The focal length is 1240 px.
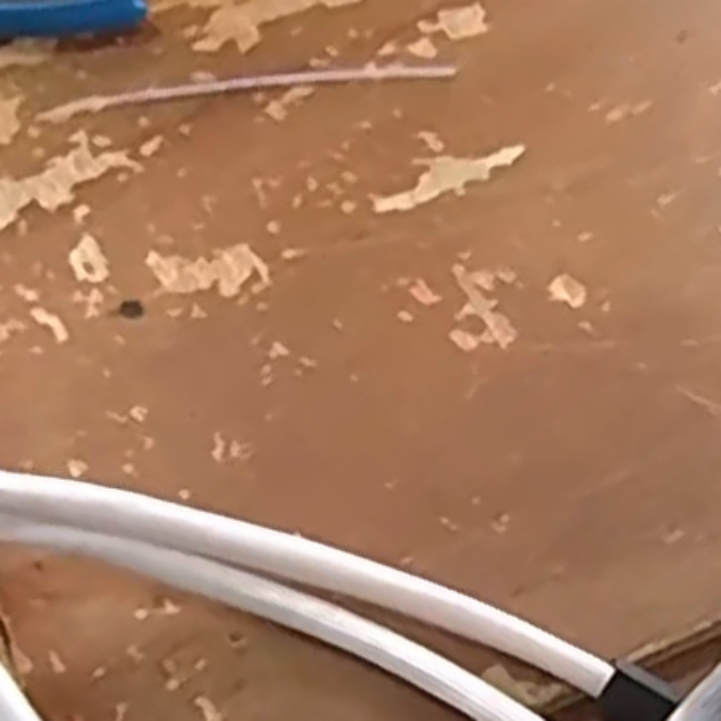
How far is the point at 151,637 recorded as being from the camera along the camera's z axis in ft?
0.923

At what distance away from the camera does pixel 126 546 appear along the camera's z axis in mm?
274

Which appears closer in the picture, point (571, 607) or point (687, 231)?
point (571, 607)

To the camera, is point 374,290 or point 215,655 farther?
point 374,290

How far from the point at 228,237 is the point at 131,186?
3.1 cm

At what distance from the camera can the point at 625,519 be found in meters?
0.294

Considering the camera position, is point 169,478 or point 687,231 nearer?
point 169,478

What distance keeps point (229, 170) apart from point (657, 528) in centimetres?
14.8

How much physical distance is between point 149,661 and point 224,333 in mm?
87

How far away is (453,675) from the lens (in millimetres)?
269

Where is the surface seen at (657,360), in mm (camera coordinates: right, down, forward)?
(75, 0, 315)

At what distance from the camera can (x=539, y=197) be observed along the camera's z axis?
0.341 m

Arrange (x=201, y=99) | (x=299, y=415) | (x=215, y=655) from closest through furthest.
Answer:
(x=215, y=655) → (x=299, y=415) → (x=201, y=99)

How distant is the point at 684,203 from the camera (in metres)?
0.339

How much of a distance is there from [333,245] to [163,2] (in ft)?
0.318

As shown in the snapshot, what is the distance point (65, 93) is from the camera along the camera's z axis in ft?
1.180

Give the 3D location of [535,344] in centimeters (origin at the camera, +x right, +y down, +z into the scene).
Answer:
(4.5, -0.4, 31.8)

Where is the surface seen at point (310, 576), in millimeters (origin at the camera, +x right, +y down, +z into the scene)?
(-11, 49, 278)

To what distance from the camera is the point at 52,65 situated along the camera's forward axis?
365 mm

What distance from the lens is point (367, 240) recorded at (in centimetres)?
33.4

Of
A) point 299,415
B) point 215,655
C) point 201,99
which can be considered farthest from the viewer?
point 201,99

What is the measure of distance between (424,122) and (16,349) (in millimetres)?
126

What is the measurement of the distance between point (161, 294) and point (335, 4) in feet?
0.350
